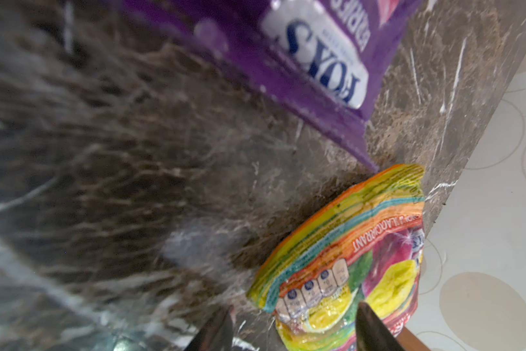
Would the purple snack at x=286, y=50 need a longer hook than the orange-yellow snack at x=346, y=269 to pull it in to the camera?
no
At a constant speed, which of the purple snack at x=286, y=50 or the orange-yellow snack at x=346, y=269 would the camera reach sooner if heading straight for it?
the purple snack
Is more or less of the orange-yellow snack at x=346, y=269 found on the photo's right half than on its left half?
more
